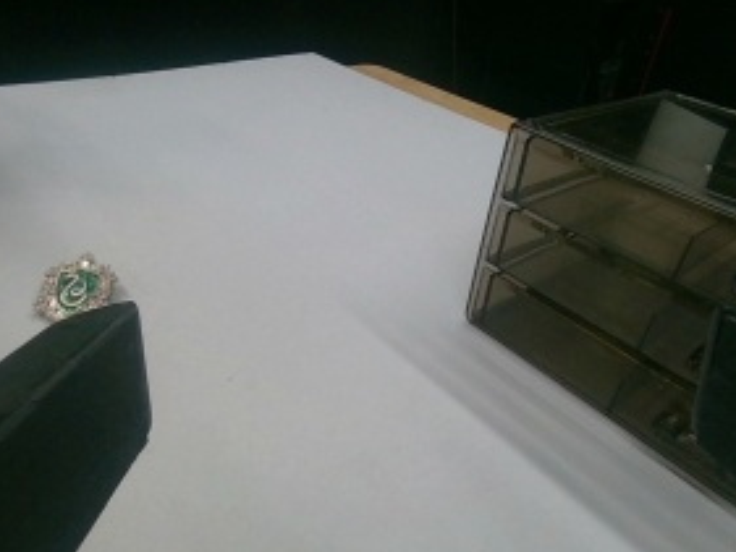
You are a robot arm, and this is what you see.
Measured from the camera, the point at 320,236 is 35.1cm away.
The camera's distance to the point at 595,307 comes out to 23.3cm.
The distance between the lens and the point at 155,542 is 18.1cm.
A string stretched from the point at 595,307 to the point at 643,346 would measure 2.3cm.
